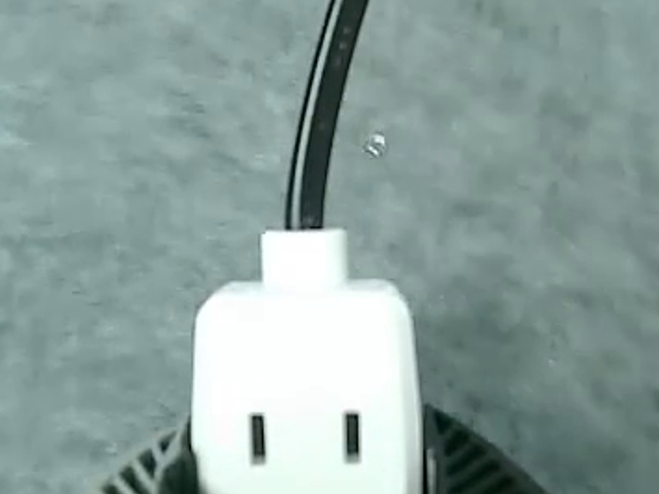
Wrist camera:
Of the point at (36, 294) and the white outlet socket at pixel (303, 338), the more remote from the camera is the point at (36, 294).
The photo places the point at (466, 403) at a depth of 19.4 centimeters.
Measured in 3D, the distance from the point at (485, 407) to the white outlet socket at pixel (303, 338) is 9.8 centimeters.
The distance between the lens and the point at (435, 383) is 19.5 centimeters.
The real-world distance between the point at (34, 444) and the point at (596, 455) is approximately 12.7 centimeters.
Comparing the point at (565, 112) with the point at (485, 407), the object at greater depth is the point at (565, 112).
